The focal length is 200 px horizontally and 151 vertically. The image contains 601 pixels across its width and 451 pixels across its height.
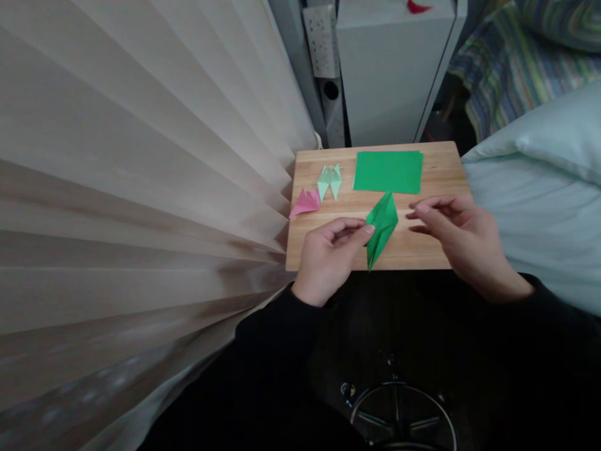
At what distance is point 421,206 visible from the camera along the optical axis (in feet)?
0.62

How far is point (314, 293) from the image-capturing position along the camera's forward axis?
19.3 centimetres

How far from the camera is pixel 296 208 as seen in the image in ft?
1.51

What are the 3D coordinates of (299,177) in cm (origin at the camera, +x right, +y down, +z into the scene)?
(0.2, -16.0, 51.0)

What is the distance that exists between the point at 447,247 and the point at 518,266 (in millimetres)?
264

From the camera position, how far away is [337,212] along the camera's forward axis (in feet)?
1.43

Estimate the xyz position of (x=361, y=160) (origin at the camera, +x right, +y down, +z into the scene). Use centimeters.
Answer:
(14.9, -21.3, 47.3)

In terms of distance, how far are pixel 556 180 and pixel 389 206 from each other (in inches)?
13.42

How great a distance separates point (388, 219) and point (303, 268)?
11.7 centimetres

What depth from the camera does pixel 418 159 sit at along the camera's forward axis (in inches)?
16.44

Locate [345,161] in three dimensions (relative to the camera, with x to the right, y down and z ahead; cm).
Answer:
(11.5, -21.7, 49.6)

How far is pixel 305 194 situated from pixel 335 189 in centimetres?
7.8

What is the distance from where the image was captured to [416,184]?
40.0 cm

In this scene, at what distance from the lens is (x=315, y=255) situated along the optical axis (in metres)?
0.21

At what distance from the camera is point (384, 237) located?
0.22 meters

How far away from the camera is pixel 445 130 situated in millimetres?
947

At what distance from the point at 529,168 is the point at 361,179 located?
0.33 metres

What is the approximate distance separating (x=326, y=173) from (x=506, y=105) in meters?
0.53
